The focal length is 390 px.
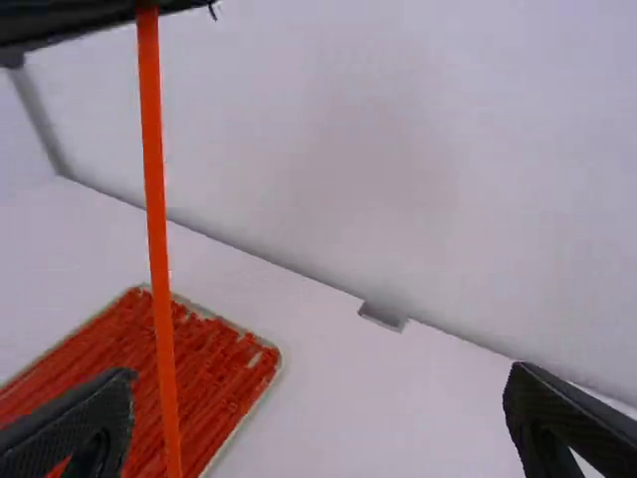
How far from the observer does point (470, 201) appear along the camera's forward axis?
42.8 cm

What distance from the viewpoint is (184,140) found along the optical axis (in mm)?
604

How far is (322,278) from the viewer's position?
2.023 ft

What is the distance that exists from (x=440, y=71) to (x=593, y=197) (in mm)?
187

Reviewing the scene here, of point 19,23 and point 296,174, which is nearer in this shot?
point 19,23

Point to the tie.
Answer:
(154, 250)

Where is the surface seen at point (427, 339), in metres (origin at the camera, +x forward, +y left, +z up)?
(0.514, -0.142, -0.126)

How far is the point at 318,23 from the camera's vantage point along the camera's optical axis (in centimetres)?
40.4

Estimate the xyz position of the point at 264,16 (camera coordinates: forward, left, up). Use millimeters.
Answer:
(429, 62, 252)

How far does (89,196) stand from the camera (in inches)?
29.96

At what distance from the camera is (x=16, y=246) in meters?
0.638

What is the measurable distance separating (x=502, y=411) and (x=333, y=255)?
28.9 cm

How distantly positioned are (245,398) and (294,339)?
0.106 metres

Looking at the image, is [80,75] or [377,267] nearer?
[377,267]

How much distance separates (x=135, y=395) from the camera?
1.393 ft

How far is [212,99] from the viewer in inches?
20.91

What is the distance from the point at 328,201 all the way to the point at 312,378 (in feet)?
0.747
